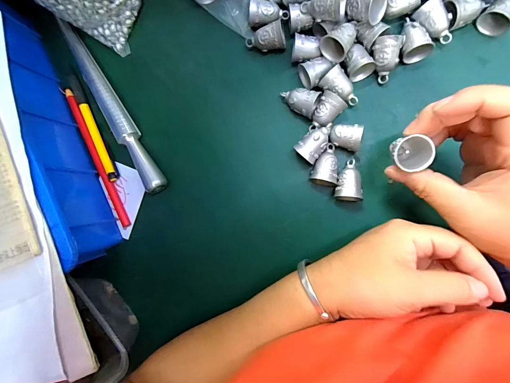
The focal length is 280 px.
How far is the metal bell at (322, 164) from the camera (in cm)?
26.1
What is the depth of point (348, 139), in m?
0.248
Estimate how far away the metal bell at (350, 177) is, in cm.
25.9
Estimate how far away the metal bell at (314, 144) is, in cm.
26.2
